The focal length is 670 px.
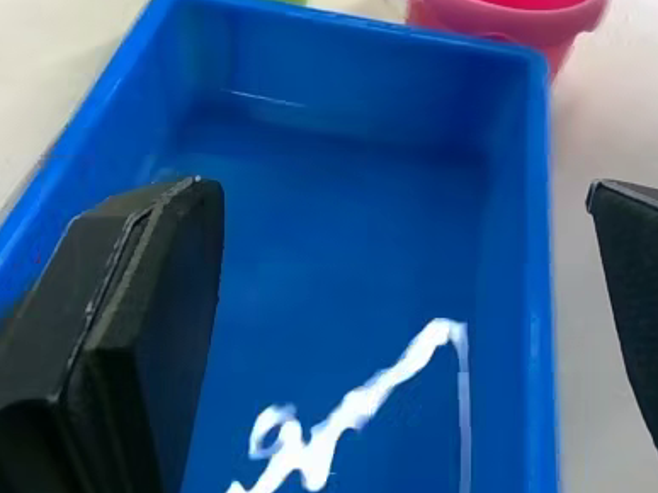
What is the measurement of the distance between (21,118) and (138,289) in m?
0.334

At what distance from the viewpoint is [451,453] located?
24.0 cm

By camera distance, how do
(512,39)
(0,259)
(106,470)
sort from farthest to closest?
(512,39)
(0,259)
(106,470)

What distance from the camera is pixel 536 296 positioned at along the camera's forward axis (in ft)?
0.704

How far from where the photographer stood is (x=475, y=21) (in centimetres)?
30.6

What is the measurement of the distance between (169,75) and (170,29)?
22 mm

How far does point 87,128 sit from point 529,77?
0.192 meters

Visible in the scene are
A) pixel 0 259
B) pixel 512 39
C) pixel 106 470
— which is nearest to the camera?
pixel 106 470

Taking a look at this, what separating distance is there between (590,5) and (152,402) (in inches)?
12.48

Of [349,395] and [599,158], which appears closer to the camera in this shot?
[349,395]

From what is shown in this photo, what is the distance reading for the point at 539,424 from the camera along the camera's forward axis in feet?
0.617

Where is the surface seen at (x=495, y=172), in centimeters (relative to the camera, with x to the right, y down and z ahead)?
(8.2, -3.6, 32.4)

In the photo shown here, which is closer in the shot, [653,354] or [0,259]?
[653,354]

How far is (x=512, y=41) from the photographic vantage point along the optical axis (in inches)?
12.29

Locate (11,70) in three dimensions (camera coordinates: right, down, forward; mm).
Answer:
(-178, -99, 382)

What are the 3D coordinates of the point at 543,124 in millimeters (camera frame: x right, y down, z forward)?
(92, -52, 282)

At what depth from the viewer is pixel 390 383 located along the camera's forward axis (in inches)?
10.20

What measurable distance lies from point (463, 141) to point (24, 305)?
29.9cm

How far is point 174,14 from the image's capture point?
0.311 m

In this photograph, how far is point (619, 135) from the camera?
0.394 metres

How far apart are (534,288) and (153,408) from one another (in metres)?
0.174

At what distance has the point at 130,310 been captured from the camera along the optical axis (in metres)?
0.062

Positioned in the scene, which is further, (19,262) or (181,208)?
(19,262)
